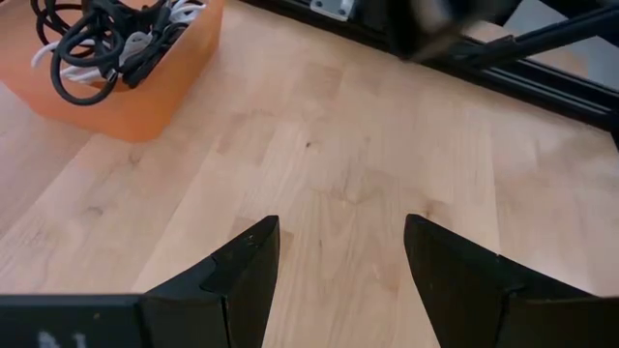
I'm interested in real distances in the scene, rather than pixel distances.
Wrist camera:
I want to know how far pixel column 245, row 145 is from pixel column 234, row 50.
5 in
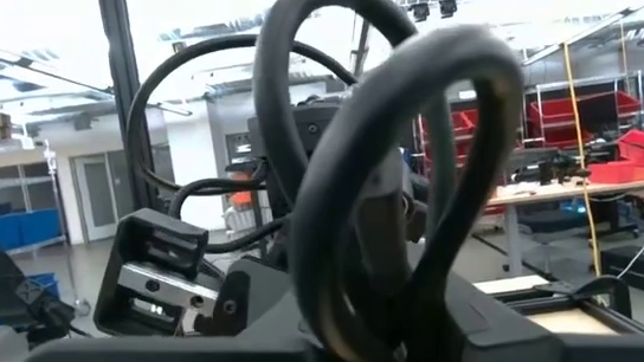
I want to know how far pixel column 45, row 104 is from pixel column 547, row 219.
211 in
